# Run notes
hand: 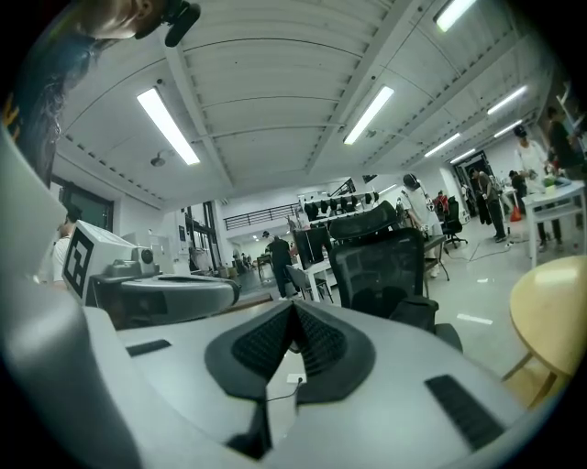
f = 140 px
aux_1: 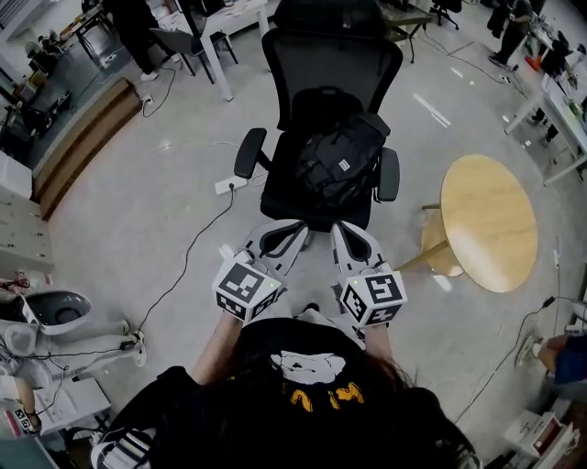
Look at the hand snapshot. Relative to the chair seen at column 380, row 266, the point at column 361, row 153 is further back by 2.42 m.
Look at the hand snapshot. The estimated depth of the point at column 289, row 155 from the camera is 2.63 m.
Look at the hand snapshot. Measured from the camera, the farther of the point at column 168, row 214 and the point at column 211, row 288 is the point at column 168, row 214.
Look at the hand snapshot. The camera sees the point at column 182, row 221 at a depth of 3.52 m.
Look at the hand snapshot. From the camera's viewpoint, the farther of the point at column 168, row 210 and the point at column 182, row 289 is the point at column 168, row 210.
